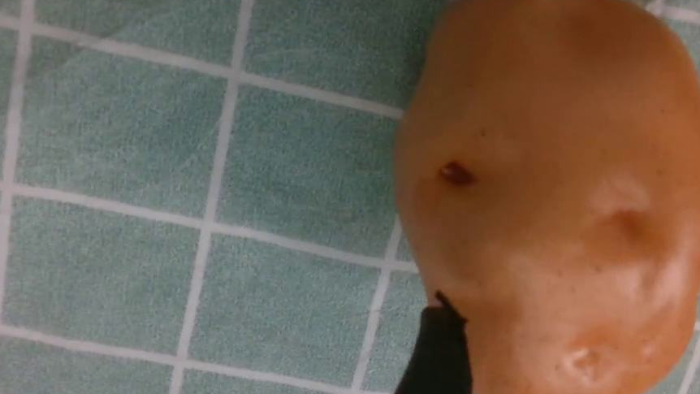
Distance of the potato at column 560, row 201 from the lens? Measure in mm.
128 mm
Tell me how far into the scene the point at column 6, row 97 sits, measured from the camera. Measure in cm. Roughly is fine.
18 cm
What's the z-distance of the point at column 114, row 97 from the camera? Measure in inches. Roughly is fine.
7 in
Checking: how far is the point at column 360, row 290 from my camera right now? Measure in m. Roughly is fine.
0.20 m
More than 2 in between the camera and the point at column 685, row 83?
yes
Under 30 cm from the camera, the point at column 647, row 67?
yes
